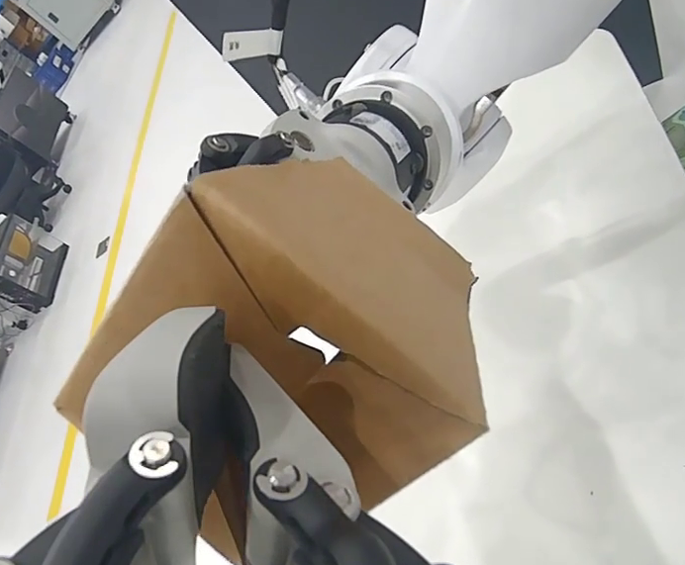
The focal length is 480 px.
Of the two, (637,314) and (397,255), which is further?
(637,314)

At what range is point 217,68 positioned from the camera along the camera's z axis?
2.724 m

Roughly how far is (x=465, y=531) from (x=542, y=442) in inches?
3.30

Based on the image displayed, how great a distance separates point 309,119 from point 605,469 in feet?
0.942

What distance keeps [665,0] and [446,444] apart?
5.185 ft

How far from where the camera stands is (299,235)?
13.2 centimetres

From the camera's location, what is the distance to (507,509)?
347mm

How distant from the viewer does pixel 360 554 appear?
7.1cm

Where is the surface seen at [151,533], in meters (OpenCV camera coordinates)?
(-0.033, 0.045, 0.075)

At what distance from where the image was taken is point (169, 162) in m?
2.543

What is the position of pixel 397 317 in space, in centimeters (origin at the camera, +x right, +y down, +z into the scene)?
(1.5, 1.0, 13.6)

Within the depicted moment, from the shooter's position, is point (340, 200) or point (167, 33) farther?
point (167, 33)

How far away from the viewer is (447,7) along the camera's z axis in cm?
27.8

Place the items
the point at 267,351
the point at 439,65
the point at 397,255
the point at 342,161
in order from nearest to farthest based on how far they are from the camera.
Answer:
the point at 267,351 → the point at 397,255 → the point at 342,161 → the point at 439,65

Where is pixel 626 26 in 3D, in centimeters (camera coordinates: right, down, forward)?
(55.7, -50.8, 113.2)

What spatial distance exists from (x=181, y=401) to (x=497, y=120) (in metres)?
0.299

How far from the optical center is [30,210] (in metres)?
3.362

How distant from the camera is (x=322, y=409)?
137 mm

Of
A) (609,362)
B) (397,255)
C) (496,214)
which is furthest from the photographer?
(496,214)

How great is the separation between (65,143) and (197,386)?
191.84 inches

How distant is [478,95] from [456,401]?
0.723ft

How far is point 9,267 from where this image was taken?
255.2 centimetres

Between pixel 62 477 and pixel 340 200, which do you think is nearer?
pixel 340 200
